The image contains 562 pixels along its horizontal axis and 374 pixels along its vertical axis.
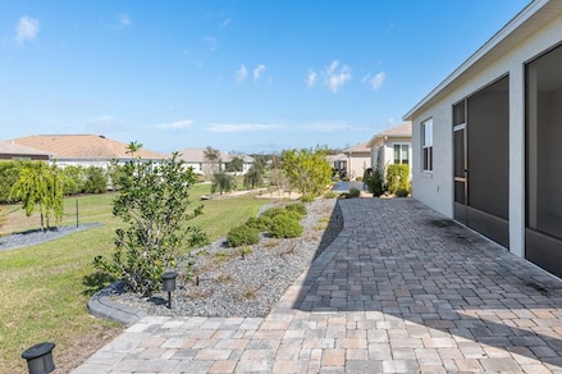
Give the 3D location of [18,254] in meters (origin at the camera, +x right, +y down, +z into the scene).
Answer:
(-5.58, 1.42, 8.55)

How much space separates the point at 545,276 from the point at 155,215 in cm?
537

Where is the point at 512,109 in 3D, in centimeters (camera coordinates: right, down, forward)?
(399, -133, 543)

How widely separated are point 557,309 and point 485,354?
142cm

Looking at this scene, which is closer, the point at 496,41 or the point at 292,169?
the point at 496,41

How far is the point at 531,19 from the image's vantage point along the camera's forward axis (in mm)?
4308

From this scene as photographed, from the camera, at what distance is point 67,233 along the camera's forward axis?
11030 mm

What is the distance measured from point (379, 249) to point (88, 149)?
4173 centimetres

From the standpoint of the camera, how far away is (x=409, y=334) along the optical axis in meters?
3.19

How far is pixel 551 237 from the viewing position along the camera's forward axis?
449 cm

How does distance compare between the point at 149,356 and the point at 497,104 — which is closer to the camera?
the point at 149,356

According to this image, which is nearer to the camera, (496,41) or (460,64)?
(496,41)

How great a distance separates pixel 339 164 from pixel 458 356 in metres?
43.0

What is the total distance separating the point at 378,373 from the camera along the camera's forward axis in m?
2.65

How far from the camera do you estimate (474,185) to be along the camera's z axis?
748 cm

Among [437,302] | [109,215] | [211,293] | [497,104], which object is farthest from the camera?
[109,215]

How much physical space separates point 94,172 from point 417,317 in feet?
83.3

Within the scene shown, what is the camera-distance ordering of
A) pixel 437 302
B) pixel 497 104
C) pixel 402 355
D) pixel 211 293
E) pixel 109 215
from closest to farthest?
pixel 402 355, pixel 437 302, pixel 211 293, pixel 497 104, pixel 109 215

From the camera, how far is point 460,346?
2.90 meters

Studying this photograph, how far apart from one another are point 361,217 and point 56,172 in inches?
359

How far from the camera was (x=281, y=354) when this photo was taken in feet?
10.1

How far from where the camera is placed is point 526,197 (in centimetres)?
515

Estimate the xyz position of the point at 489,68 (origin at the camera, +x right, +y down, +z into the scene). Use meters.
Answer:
(4.20, -2.38, 6.37)
